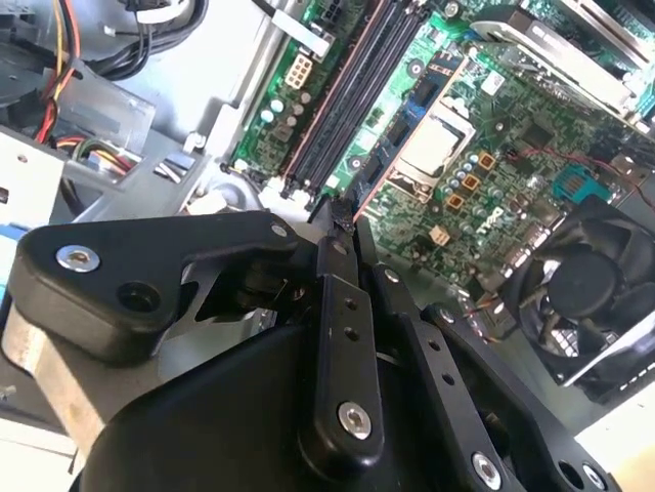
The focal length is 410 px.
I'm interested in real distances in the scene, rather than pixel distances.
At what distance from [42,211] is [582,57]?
0.260 metres

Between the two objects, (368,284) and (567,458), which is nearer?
(567,458)

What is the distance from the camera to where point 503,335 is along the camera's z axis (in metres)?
0.310

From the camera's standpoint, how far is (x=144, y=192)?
0.222m

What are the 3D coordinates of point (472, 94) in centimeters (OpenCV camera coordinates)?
(10.1, -10.4, 27.9)

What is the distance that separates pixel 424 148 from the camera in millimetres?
290

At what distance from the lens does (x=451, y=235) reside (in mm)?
332

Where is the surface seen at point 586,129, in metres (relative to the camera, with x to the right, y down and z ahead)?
(0.191, -0.085, 0.294)

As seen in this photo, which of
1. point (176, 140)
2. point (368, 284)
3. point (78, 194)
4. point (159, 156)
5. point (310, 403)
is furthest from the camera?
point (176, 140)

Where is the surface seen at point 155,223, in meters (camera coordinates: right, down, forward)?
(-0.038, -0.005, 0.088)

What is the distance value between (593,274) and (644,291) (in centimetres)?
3.2

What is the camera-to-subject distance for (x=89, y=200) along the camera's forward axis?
20.1 cm

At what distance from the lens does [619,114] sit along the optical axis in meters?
0.218

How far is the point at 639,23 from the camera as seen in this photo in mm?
256

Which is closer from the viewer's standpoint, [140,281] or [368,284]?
[140,281]

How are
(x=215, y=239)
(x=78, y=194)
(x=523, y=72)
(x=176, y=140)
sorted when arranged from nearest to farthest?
(x=215, y=239)
(x=78, y=194)
(x=523, y=72)
(x=176, y=140)

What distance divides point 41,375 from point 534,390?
278mm

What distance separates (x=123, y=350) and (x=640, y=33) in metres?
0.341

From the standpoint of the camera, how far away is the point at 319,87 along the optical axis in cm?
26.8

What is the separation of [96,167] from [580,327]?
340 mm

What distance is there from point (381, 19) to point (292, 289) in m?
0.207

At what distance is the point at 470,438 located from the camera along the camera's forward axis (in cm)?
6.9

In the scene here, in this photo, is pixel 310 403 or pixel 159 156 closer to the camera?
pixel 310 403
